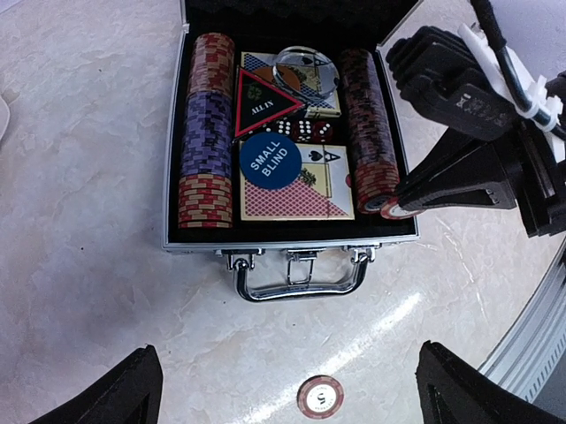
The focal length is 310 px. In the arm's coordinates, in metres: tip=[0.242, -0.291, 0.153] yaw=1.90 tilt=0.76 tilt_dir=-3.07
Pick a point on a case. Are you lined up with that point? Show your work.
Case: pixel (266, 26)
Spot straight below the gripper: (244, 327)
Error right in the image ≈ 0.011 m
Error up in the image ≈ 0.266 m
Image right, in the arm's axes = (cos(yaw), sin(yaw)) = (cos(1.90), sin(1.90)) = (-0.323, 0.946)
Image up, in the arm's axes = (-sin(yaw), cos(yaw)) = (-0.946, -0.323)
Move = error right × image right + error up × image up = 0.011 × (-0.323, 0.946) + 0.266 × (-0.946, -0.323) = (-0.255, -0.076) m
Goal = tip + move = (0.242, -0.291) + (-0.255, -0.076) = (-0.013, -0.367) m
Length of the move = √((-0.255)² + (-0.076)²) = 0.266 m
Lined up (within 0.02 m)? 0.266 ≥ 0.02, so no
